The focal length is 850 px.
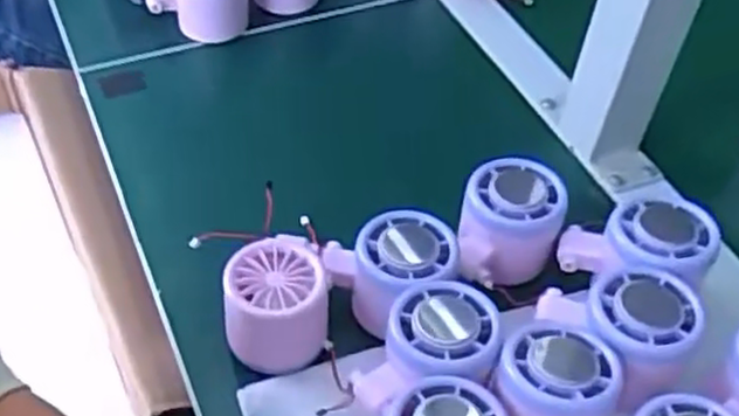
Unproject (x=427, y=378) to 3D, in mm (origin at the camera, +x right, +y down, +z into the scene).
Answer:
(27, 80, 397)

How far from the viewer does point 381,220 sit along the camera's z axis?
475 mm

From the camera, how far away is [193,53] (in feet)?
2.228

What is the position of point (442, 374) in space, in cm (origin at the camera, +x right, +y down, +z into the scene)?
(3.4, 7.9, 39.9)

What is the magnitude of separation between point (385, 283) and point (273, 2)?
359mm

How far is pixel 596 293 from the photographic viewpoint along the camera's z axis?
44.5 cm

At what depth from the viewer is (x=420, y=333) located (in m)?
0.416

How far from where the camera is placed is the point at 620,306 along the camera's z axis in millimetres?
433

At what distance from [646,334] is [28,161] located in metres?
0.590

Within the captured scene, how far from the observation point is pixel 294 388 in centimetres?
44.9

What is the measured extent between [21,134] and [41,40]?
1.352 ft

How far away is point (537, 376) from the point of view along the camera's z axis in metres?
0.399

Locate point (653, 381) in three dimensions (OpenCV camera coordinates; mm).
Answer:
(135, 85, 421)

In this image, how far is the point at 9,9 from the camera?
1.128m

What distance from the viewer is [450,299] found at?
0.432m
